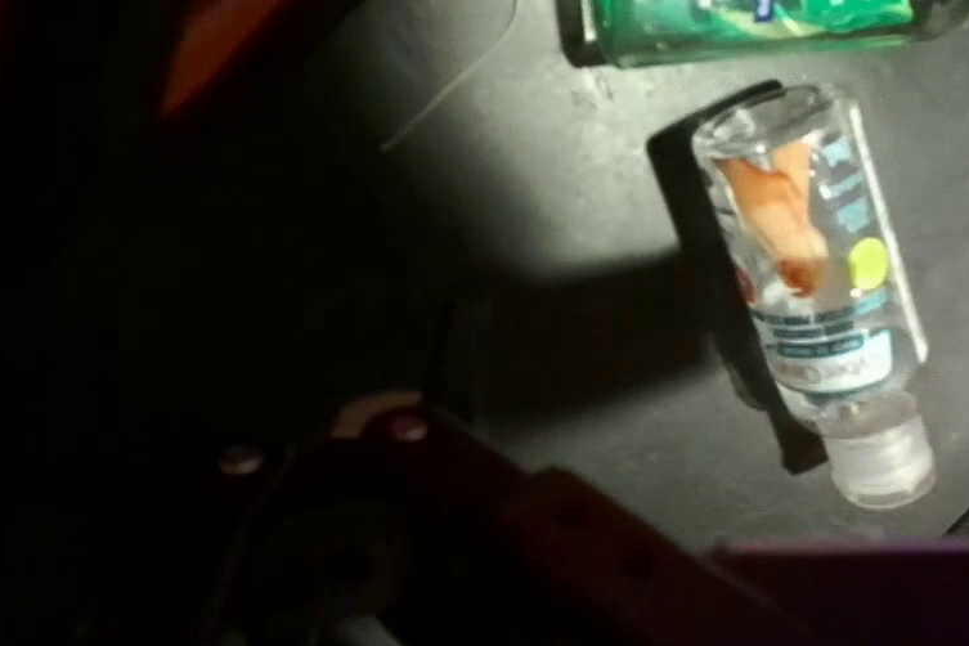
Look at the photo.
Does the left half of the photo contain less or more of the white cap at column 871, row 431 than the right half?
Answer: less
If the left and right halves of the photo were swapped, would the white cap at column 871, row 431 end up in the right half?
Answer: no
